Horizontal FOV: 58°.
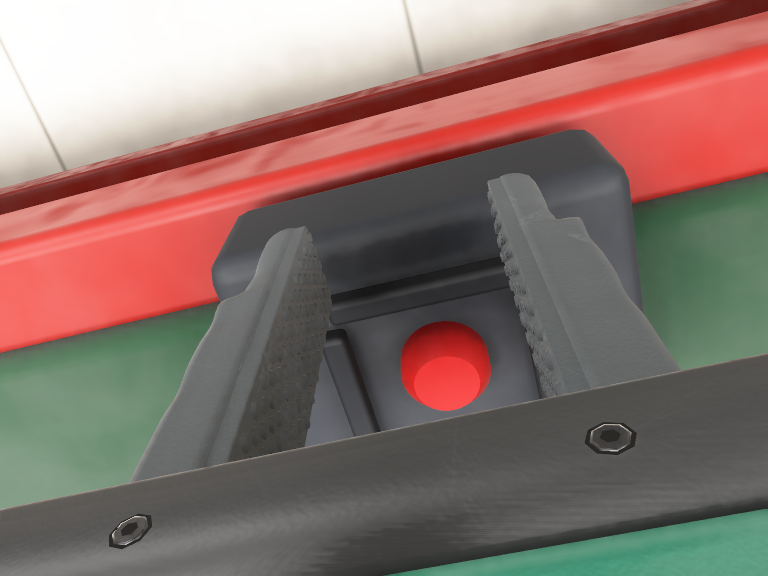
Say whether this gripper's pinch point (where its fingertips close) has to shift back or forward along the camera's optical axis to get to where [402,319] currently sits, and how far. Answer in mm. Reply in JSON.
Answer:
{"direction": "forward", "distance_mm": 31}

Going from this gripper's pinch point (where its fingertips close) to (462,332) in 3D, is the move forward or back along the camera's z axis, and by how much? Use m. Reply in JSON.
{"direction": "forward", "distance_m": 0.026}

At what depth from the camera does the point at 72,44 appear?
1.04m

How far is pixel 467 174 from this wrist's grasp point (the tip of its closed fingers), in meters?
0.05

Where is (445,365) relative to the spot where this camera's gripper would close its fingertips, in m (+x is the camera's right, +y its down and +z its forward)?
(0.012, 0.035, 0.022)

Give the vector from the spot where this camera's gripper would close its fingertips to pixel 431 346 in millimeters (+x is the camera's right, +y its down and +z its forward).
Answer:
(8, 29, 23)

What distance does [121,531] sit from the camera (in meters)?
0.07

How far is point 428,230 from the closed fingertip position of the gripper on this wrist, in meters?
0.02

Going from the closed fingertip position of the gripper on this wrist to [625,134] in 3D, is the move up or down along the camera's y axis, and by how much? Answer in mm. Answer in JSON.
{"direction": "up", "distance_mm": 43}

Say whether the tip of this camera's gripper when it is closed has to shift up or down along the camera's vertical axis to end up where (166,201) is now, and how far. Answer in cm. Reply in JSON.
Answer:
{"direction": "up", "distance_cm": 2.2}

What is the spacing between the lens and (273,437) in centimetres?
12.1

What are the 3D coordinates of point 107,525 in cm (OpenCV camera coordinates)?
(-3.0, 2.6, 7.5)

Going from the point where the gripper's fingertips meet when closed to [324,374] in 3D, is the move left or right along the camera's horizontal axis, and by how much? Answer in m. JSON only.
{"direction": "left", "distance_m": 0.025}

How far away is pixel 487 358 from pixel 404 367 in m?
0.03

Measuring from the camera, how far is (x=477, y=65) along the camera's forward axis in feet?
2.44

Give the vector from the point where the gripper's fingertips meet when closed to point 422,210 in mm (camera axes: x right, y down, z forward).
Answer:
(5, -11, 19)

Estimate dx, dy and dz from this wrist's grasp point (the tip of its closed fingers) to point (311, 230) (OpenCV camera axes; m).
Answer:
(-0.028, -0.006, 0.026)

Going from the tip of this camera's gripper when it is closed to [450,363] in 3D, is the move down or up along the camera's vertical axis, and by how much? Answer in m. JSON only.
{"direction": "down", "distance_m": 0.034}

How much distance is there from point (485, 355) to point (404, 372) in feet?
0.08

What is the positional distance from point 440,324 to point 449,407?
0.03 metres
